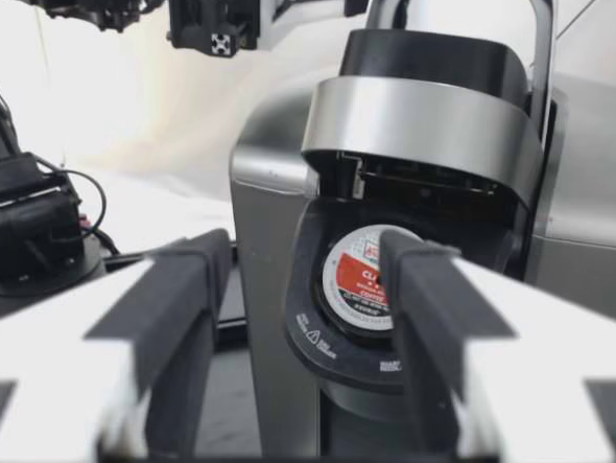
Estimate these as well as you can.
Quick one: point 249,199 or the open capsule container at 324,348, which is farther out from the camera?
point 249,199
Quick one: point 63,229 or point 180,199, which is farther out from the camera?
point 180,199
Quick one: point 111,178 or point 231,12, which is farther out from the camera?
point 111,178
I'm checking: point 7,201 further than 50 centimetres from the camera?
yes
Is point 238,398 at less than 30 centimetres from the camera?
no
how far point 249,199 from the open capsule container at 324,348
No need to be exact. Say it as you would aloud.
thirteen centimetres
